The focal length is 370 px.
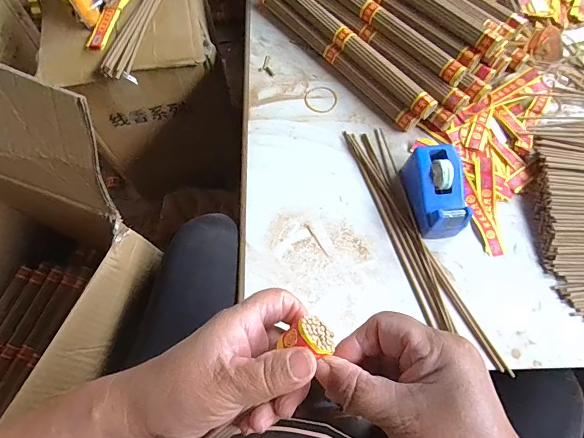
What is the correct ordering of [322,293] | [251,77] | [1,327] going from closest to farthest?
[322,293]
[251,77]
[1,327]

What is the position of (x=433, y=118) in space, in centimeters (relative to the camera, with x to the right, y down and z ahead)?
(18.5, -13.1, 48.0)

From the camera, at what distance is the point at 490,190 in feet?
1.488

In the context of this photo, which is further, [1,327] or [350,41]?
[1,327]

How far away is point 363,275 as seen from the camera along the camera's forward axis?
0.416 m

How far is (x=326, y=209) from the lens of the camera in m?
0.447

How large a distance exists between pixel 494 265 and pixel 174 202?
64.8 cm

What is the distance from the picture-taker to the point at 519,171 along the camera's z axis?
0.468 meters

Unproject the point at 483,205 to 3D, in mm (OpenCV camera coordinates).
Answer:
(234, -16, 449)

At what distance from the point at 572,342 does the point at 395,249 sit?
8.12 inches

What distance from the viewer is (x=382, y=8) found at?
48.9 centimetres

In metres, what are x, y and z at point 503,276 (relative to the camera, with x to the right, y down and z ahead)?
(0.243, 0.066, 0.420)

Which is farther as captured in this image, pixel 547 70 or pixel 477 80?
pixel 547 70

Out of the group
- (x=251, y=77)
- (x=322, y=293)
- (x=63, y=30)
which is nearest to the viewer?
(x=322, y=293)

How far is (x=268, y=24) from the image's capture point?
558 millimetres

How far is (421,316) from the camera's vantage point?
397 millimetres

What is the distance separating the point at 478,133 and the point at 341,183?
196mm

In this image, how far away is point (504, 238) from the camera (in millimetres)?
437

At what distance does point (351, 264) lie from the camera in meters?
0.421

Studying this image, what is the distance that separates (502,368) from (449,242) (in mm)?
141

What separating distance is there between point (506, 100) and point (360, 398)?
472 mm

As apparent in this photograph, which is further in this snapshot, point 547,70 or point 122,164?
point 122,164

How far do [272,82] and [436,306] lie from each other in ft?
1.195
